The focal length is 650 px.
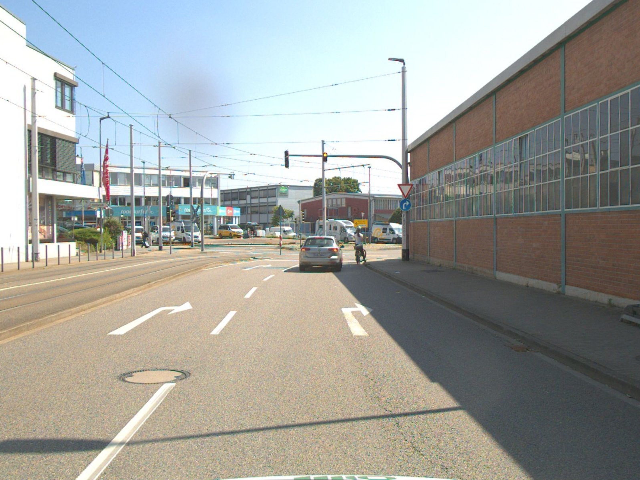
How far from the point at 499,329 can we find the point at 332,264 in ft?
54.6

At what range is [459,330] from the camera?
10564 mm

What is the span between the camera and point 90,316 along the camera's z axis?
12205 mm

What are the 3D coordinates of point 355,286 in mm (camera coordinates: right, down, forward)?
(1052, 1328, 19385)

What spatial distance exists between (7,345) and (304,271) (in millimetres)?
18628

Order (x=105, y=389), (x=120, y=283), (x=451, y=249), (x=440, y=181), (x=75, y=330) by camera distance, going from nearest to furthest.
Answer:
(x=105, y=389) < (x=75, y=330) < (x=120, y=283) < (x=451, y=249) < (x=440, y=181)

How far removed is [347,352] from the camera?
855cm

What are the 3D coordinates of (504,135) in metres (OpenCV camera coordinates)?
(5.22, -2.82, 18.35)

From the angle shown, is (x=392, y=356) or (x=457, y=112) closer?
(x=392, y=356)

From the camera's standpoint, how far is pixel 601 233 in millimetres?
12552

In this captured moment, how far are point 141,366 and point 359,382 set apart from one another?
2600mm

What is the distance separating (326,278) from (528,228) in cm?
824

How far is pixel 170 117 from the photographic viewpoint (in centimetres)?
3331

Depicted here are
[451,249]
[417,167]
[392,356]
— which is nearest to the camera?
[392,356]

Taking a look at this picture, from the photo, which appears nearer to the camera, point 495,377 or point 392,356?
point 495,377

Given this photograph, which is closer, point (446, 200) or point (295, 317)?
point (295, 317)

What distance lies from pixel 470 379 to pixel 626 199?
248 inches

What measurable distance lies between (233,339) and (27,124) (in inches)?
1141

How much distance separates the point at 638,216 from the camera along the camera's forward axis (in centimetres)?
1118

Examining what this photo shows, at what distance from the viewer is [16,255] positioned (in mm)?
32385

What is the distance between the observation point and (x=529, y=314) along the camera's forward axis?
1156 centimetres

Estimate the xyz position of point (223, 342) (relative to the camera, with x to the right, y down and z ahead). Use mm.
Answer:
(-1392, 1403, 9298)

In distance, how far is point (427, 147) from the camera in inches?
1159
